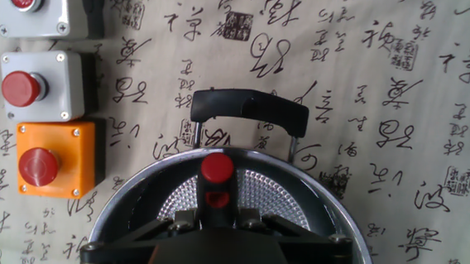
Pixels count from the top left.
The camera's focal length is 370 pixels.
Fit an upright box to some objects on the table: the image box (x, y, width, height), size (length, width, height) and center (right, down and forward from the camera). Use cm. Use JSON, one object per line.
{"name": "orange push button box", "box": [17, 121, 87, 78], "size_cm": [8.0, 8.0, 8.5], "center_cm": [-18.9, 2.6, 41.1]}

